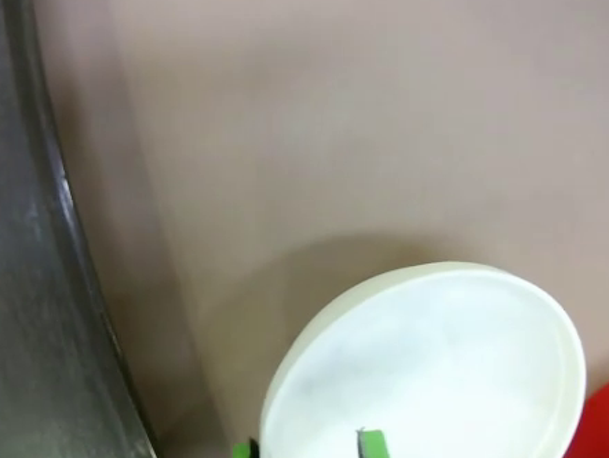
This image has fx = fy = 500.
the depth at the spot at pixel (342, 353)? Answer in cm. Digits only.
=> 14.5
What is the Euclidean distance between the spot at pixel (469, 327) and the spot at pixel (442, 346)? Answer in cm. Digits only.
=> 1.0
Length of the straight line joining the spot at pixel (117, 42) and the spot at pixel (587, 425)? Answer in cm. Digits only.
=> 25.8
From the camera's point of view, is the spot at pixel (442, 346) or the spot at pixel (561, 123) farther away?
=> spot at pixel (561, 123)
